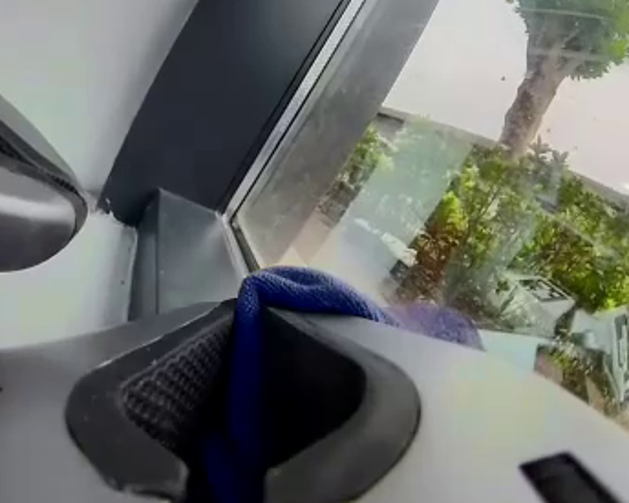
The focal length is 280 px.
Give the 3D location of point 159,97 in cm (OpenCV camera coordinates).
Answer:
(-12.6, -12.3, 17.9)

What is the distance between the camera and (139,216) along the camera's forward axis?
0.770ft

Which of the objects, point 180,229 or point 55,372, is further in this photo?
point 180,229

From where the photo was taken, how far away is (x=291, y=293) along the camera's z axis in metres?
0.106

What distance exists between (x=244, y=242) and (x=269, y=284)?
0.515 ft

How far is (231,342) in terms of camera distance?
105 mm

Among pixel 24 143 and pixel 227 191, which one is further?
pixel 227 191

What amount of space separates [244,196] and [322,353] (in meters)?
0.213

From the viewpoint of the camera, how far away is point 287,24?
0.185m

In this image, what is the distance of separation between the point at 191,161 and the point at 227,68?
0.302 ft

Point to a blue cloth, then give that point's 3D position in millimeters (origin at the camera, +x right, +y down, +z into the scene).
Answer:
(280, 293), at (-12, 16, 106)

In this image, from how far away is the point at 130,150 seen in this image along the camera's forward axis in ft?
0.638

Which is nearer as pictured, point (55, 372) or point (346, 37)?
point (55, 372)

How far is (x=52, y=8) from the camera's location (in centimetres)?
10.9

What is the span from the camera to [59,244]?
0.172 ft

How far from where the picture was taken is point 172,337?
78mm

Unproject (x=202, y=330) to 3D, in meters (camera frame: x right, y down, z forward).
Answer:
(-0.035, 0.027, 0.087)

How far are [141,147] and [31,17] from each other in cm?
17.3
